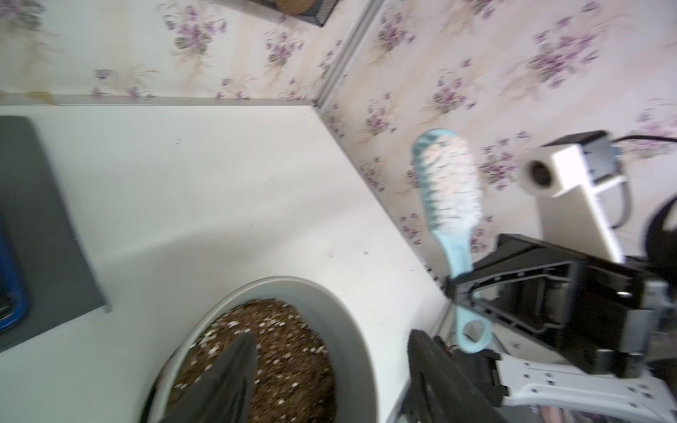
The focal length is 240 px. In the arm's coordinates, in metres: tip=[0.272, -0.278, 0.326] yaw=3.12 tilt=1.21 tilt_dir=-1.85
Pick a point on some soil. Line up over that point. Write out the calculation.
Soil: at (294, 372)
Spot straight below the gripper: (195, 385)
Offset right in the picture ~ 0.087 m
Offset up in the picture ~ 0.011 m
Picture right, in the arm's axes = (cos(yaw), sin(yaw)) = (cos(3.12), sin(3.12)) = (-1.000, 0.022)
Picture up, in the arm's axes = (-sin(yaw), cos(yaw)) = (-0.022, -1.000)
Move = offset right * picture right + offset up * picture up = 0.087 * (-1.000, 0.022) + 0.011 * (-0.022, -1.000) = (-0.087, -0.009) m
Target = tip + move = (0.272, -0.278) + (-0.087, -0.009) = (0.185, -0.287) m
Length of the move = sqrt((-0.087)**2 + (-0.009)**2) = 0.087 m
Lined up to begin with (within 0.02 m)? 0.087 >= 0.02, so no
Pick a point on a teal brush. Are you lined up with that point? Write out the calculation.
Teal brush: at (450, 185)
Spot straight below the gripper: (195, 385)
Offset right in the picture ~ 0.068 m
Offset up in the picture ~ 0.088 m
Picture right, in the arm's axes = (cos(yaw), sin(yaw)) = (cos(3.12), sin(3.12)) = (-1.000, 0.022)
Picture up, in the arm's axes = (-sin(yaw), cos(yaw)) = (-0.022, -1.000)
Move = offset right * picture right + offset up * picture up = 0.068 * (-1.000, 0.022) + 0.088 * (-0.022, -1.000) = (-0.070, -0.087) m
Target = tip + move = (0.272, -0.278) + (-0.070, -0.087) = (0.202, -0.365) m
Length of the move = sqrt((-0.070)**2 + (-0.087)**2) = 0.112 m
Lined up (within 0.02 m)? 0.112 >= 0.02, so no
